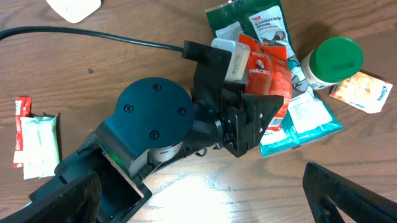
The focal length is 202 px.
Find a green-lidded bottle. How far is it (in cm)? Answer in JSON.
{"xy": [332, 62], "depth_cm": 29.4}
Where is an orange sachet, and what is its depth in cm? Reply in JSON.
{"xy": [361, 92], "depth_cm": 33.2}
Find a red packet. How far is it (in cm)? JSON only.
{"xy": [267, 69], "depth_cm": 30.3}
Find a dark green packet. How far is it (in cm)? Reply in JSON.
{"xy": [248, 25], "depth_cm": 37.8}
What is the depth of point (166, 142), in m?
0.139
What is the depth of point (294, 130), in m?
0.349
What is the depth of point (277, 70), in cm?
31.4
